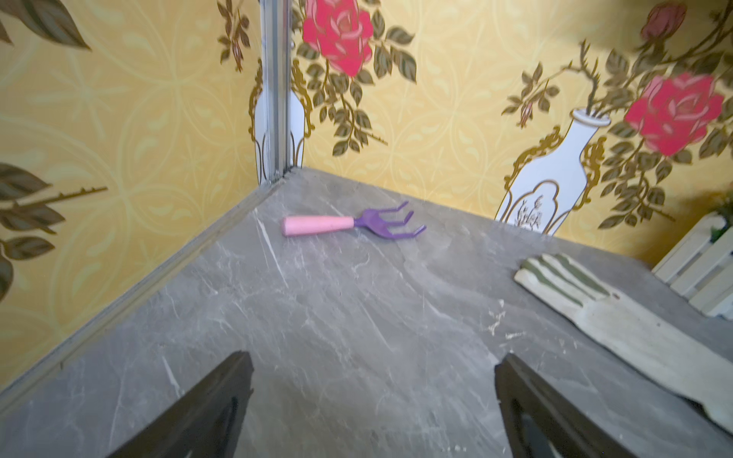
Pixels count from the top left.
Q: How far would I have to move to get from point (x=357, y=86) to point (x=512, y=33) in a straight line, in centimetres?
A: I get 25.7 centimetres.
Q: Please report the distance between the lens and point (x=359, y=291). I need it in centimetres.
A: 30.2 centimetres or so.
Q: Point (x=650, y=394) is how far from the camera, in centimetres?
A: I'd estimate 26.0 centimetres.
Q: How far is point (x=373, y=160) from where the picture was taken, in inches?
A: Its depth is about 20.7 inches.
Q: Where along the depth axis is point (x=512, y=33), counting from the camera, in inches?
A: Approximately 15.6 inches.
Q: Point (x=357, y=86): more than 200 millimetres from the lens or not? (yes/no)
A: Yes
